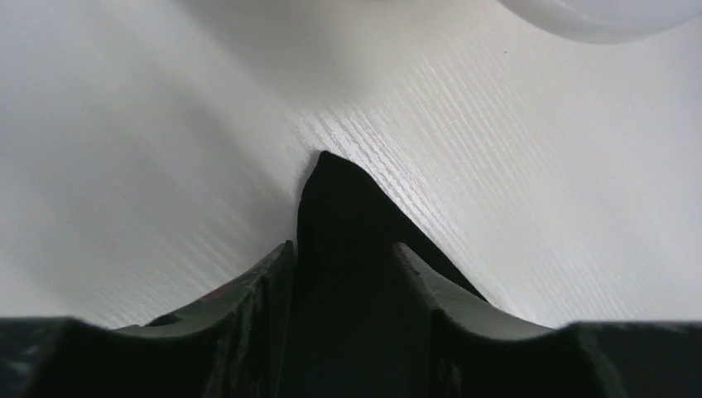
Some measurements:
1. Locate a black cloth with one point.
(x=331, y=199)
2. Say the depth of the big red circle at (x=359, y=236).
I don't see a big red circle.
